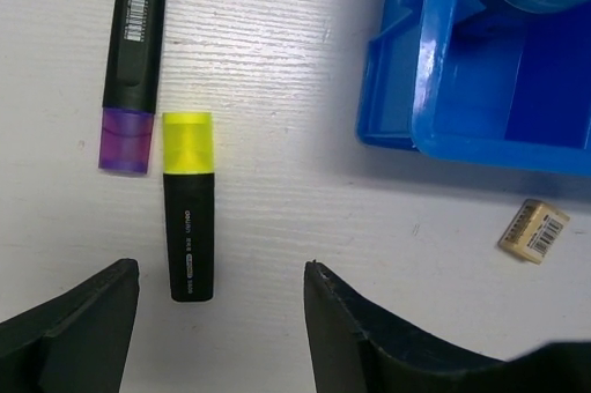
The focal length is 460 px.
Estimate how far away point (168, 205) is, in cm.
24.5
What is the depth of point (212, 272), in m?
0.257
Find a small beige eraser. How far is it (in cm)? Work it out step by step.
Pixel: (538, 223)
Opposite edges: (517, 256), (550, 206)
Size in pixels = √((550 - 517)² + (256 - 206)²) = 60 px
True size ≈ 3.3 cm
Distance from the camera = focal length × true size / size in pixels = 460 × 3.3 / 60 = 25.3 cm
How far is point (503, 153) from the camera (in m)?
0.178
